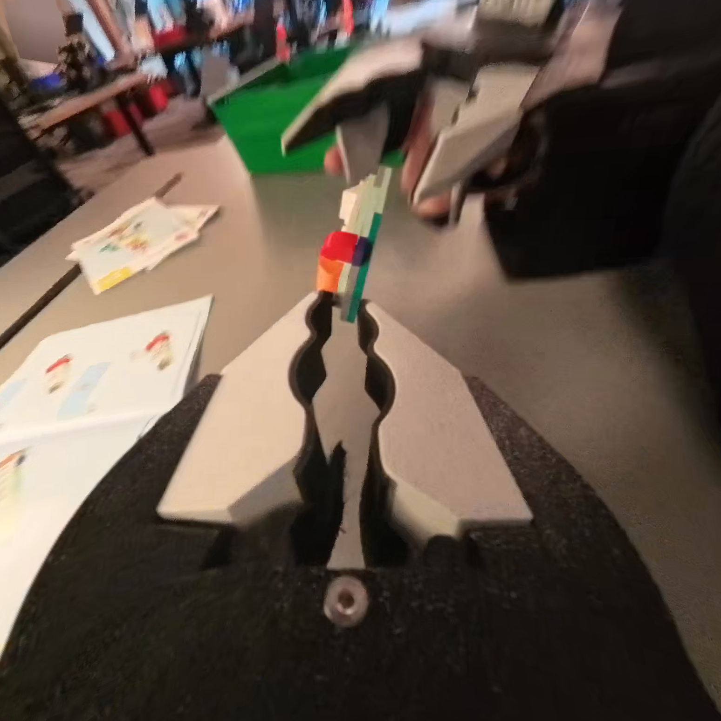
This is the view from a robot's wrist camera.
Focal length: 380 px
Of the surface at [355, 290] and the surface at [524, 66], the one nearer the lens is the surface at [355, 290].
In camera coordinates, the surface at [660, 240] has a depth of 25 centimeters.
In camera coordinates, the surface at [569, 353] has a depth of 22 centimeters.
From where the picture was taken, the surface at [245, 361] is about 10 centimeters away.
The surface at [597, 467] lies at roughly 18 centimeters from the camera.
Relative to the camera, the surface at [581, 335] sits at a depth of 23 centimeters.
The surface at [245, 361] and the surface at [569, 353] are 20 centimeters apart.
